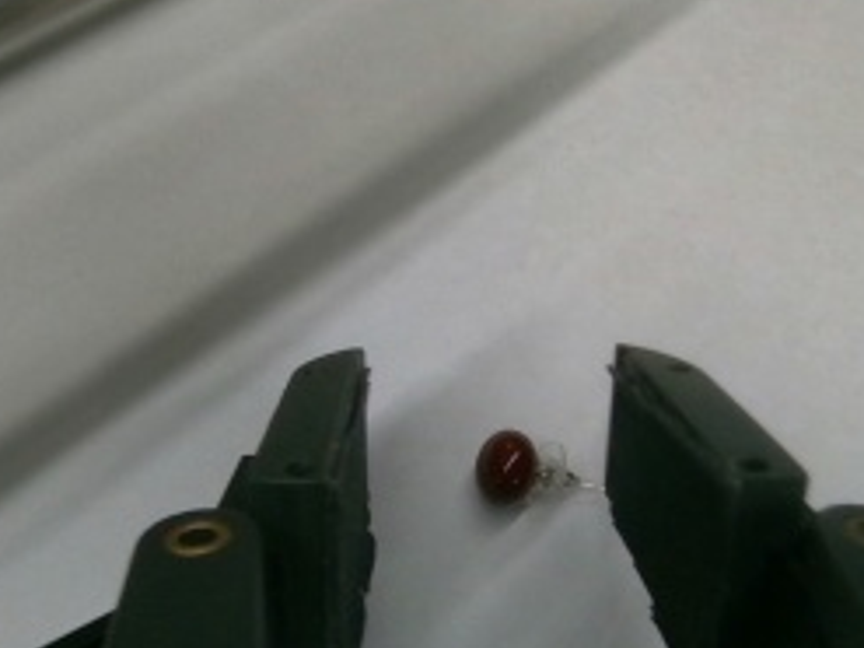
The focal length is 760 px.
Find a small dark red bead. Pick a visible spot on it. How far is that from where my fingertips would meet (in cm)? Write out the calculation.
Where the fingertips would meet: at (474, 418), depth ≈ 11.4 cm
Small dark red bead: at (508, 457), depth ≈ 11.7 cm
Ahead = object depth − fingertip depth = 11.7 − 11.4 = 0.3 cm
Right of the fingertips ≈ 0.6 cm
Down from the fingertips ≈ 0.6 cm
Total distance = √(ahead² + right² + down²) = √(0.3² + 0.6² + 0.6²) = 0.9 cm
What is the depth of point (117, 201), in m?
0.136
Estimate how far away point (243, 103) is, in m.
0.146
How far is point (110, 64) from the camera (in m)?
0.147
